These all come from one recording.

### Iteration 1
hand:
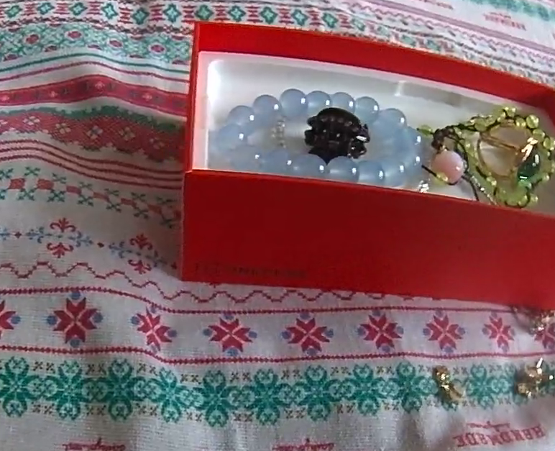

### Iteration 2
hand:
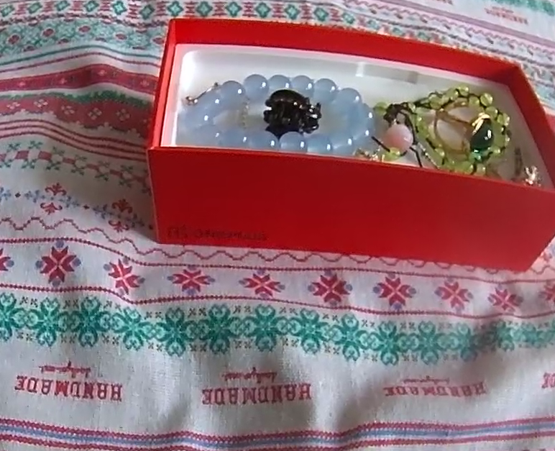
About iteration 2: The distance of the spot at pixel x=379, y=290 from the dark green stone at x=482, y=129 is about 8.8cm.
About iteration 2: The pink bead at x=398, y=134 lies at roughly 22.4cm from the camera.
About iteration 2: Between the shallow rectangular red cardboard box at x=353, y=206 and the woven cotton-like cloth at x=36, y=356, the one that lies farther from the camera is the shallow rectangular red cardboard box.
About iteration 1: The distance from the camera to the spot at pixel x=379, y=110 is 21.3cm.
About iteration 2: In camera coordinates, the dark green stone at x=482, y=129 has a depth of 22.7cm.
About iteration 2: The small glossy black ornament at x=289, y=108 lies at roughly 21.2cm from the camera.
